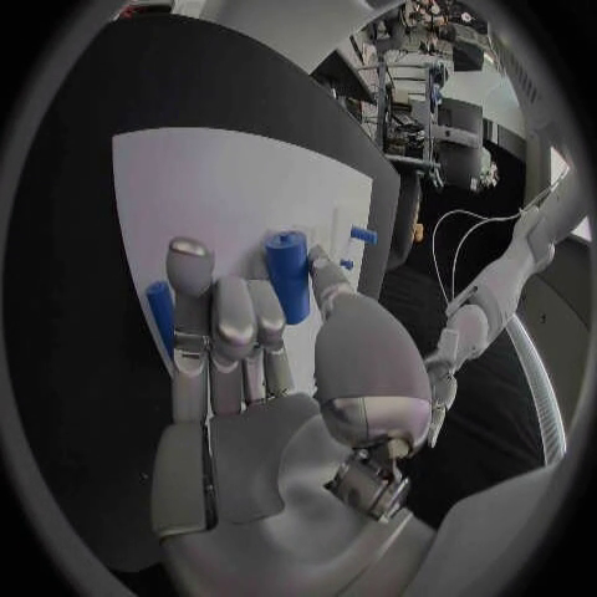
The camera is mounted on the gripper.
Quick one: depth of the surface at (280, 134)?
Approx. 4.9 inches.

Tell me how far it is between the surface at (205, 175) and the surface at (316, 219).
Approx. 5.3 inches.

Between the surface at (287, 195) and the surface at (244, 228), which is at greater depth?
The surface at (287, 195).

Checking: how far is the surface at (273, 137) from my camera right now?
Approx. 4.7 inches.

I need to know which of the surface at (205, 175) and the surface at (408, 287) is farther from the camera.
The surface at (408, 287).

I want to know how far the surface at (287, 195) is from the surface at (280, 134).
Approx. 1.9 inches.

